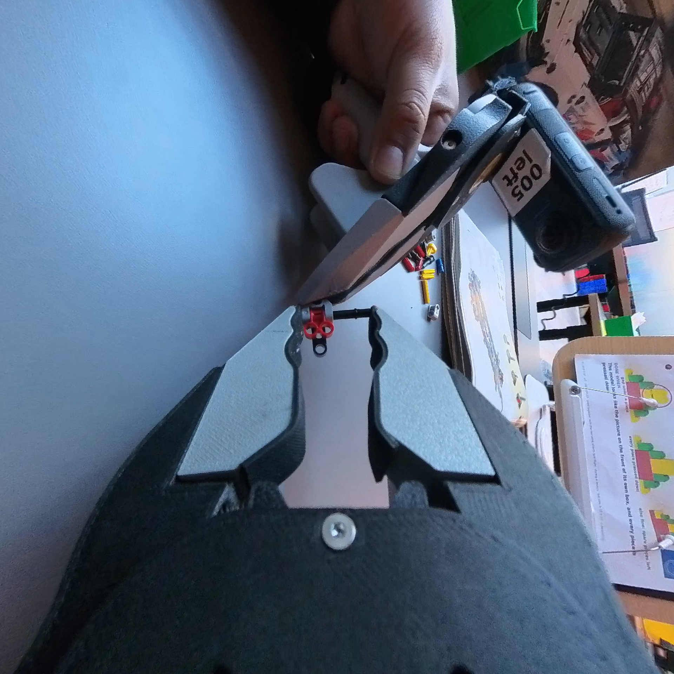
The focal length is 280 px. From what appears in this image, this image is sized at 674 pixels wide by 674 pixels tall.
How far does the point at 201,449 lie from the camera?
0.222 feet

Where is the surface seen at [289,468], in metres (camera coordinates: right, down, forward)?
(-0.012, 0.034, 0.073)

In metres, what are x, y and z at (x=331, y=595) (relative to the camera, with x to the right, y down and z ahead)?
(-0.001, 0.039, 0.043)

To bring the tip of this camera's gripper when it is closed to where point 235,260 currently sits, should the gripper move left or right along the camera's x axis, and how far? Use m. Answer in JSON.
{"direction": "left", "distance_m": 0.052}

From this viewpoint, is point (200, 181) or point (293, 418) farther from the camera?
point (200, 181)

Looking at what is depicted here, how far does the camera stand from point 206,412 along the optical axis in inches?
3.04

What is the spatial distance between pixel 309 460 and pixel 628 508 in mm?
449

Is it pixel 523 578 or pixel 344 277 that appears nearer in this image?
pixel 523 578

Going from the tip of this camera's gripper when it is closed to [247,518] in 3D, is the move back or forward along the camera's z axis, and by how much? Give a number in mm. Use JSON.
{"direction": "back", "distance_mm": 101}

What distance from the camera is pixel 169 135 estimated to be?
5.15 inches

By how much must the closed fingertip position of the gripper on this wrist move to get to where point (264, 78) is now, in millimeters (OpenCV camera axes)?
(-44, -143, 20)

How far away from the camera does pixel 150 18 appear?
0.130 meters

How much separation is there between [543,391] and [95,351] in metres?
0.680

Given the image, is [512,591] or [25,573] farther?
[25,573]

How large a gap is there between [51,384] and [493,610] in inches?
5.26

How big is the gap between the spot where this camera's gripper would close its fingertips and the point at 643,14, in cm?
63.3

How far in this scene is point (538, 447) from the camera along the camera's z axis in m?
0.479

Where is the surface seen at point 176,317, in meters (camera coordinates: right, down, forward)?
(-0.071, -0.009, 0.125)

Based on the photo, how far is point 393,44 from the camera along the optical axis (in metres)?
0.140

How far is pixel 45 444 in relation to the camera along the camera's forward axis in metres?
0.093

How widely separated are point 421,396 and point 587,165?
0.560ft

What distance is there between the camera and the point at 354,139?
16.7 cm

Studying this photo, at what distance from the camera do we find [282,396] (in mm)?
83

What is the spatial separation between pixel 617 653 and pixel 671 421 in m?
0.503

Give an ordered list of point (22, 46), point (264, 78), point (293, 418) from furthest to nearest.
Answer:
1. point (264, 78)
2. point (22, 46)
3. point (293, 418)

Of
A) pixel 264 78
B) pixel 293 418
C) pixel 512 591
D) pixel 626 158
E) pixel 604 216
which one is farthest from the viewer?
pixel 626 158

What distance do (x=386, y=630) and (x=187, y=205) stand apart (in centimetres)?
15.9
